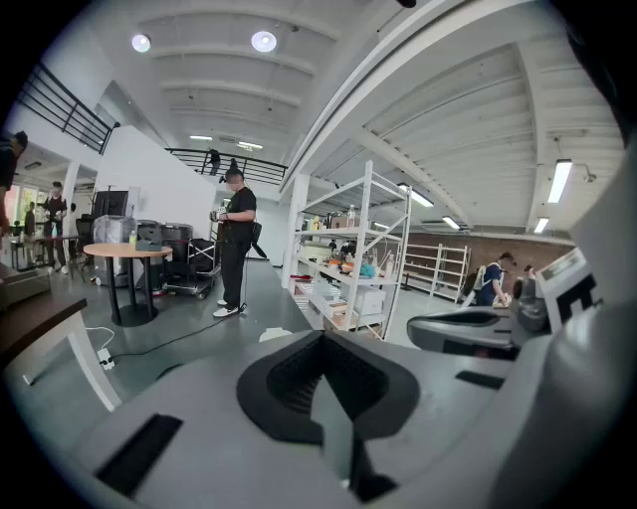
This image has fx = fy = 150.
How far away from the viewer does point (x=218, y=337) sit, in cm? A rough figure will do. 115
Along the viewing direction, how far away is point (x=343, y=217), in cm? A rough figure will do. 143
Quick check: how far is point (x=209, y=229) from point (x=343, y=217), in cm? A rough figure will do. 300
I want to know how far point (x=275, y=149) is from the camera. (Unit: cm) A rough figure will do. 617
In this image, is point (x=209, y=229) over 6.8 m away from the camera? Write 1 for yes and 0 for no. 0
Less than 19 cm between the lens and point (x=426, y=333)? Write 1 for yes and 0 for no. 1
